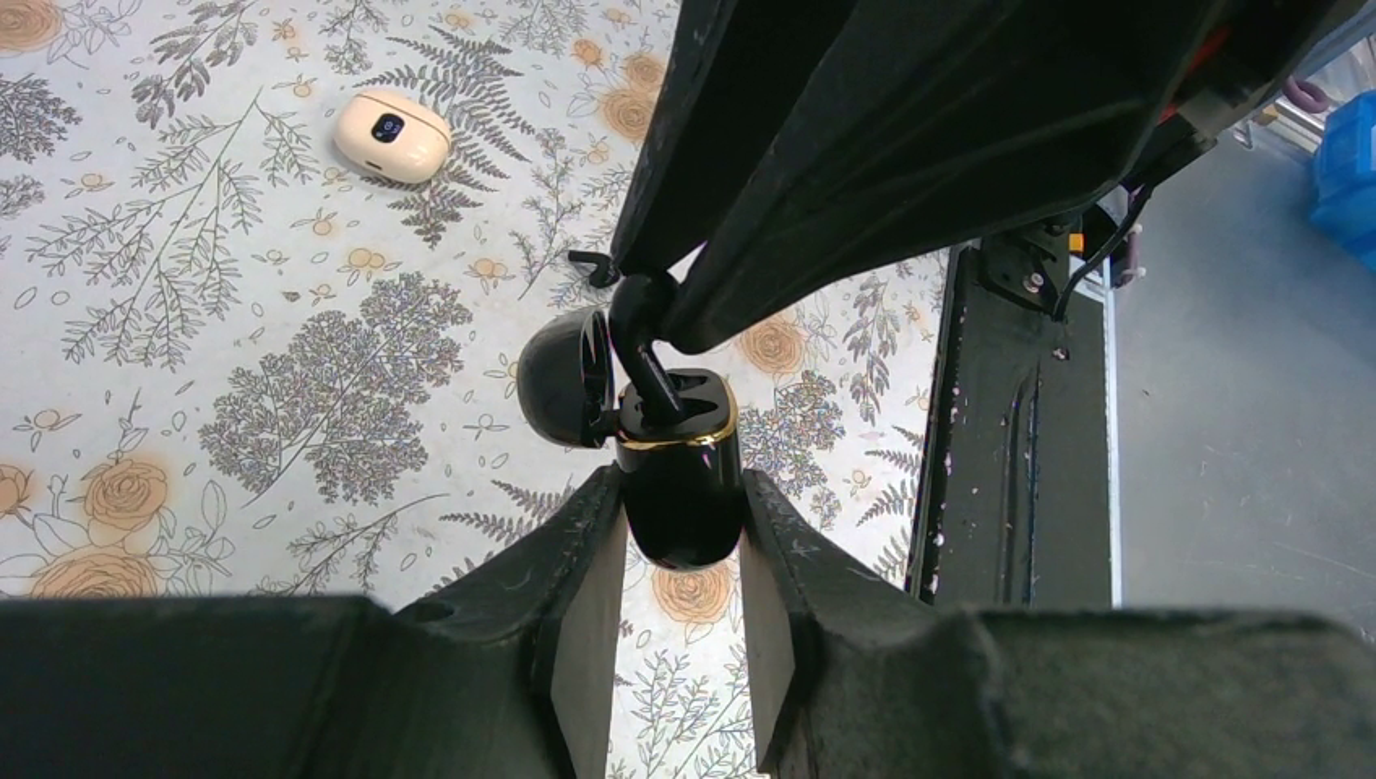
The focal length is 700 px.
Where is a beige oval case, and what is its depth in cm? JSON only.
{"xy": [408, 161], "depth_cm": 35.5}
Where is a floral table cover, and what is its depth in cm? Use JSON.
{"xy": [275, 312], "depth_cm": 32.1}
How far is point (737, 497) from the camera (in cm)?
12.8
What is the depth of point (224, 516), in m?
0.283
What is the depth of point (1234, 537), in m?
0.467
